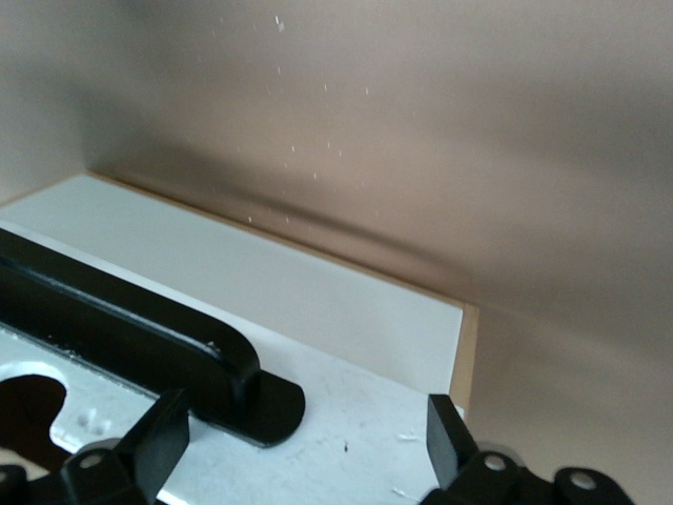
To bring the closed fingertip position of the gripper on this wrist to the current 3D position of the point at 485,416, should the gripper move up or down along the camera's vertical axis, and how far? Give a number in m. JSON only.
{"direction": "down", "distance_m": 0.072}

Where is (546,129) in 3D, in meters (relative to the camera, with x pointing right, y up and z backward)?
(0.106, 0.063, -0.207)

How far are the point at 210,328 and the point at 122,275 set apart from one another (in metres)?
0.121

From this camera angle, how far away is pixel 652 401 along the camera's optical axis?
10.56 inches

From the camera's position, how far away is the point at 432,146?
0.231 m

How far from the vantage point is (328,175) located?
0.263 metres

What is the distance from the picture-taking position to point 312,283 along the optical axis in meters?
0.263

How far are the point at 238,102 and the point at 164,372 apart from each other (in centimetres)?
17.6

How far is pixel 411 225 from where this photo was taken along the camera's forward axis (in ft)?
0.857

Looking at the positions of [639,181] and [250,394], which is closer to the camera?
[250,394]

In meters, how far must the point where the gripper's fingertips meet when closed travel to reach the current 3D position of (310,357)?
0.033

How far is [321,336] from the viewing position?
0.227 m

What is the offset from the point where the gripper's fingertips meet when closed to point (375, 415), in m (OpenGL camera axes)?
(0.027, -0.010, -0.011)

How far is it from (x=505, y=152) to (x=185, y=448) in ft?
0.675

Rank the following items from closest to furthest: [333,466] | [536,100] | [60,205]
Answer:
[333,466], [536,100], [60,205]

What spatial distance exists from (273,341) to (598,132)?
0.191m

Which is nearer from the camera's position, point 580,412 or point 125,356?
point 125,356

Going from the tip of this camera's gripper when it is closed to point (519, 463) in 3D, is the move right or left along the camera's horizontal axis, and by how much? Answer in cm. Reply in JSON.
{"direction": "right", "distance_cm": 5.9}

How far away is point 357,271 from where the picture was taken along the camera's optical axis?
11.00 inches

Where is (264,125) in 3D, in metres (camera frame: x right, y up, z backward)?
(-0.048, 0.082, -0.260)

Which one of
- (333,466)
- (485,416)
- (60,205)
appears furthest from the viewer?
(485,416)

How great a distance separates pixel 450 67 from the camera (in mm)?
207

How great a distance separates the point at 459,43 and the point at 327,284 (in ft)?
0.508

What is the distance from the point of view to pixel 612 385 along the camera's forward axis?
0.272 meters

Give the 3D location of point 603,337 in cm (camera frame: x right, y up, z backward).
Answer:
(16.7, -5.3, -25.6)

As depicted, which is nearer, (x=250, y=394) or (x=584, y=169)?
(x=250, y=394)

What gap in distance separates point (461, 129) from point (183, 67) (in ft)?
0.585
